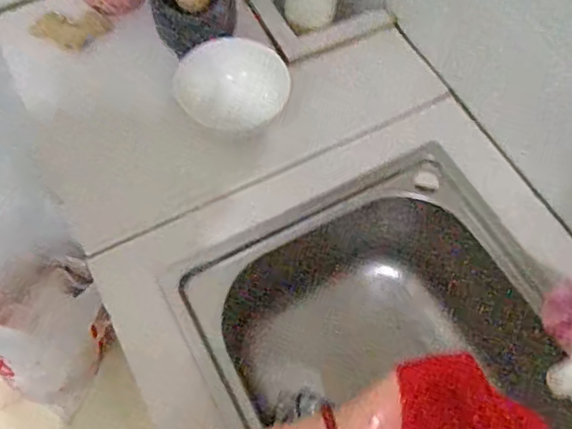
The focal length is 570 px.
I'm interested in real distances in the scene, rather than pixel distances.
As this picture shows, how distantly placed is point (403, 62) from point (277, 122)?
21.1 centimetres

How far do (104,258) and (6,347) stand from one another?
2.113 feet

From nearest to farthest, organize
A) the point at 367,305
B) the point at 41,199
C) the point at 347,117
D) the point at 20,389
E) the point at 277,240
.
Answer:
1. the point at 277,240
2. the point at 347,117
3. the point at 367,305
4. the point at 41,199
5. the point at 20,389

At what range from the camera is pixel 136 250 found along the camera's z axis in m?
0.648

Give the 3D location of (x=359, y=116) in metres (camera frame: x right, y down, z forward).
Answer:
(0.097, -0.129, 0.748)

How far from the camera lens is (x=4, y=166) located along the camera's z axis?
1027 millimetres

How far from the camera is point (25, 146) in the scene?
102.4cm

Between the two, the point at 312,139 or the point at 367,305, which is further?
the point at 367,305

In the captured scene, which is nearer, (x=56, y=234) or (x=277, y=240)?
(x=277, y=240)

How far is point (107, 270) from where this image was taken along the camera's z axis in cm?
64.1

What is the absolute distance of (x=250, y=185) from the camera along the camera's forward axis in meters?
0.700

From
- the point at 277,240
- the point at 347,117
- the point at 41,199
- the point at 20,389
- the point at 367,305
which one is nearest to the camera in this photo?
the point at 277,240

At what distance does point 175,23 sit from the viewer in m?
0.694

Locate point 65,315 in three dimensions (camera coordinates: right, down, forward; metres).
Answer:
(-0.477, 0.218, 1.232)

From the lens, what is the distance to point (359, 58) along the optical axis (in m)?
0.800

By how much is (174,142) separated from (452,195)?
34.3 cm

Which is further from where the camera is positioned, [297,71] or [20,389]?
[20,389]

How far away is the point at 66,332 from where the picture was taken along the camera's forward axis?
1.235 meters

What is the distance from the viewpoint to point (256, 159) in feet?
2.328

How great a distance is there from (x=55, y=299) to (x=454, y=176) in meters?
0.901

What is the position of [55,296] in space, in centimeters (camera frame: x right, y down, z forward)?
(-49.4, 17.7, 122.2)

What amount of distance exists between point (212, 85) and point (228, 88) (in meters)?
0.021

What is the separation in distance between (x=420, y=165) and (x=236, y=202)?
23.5cm
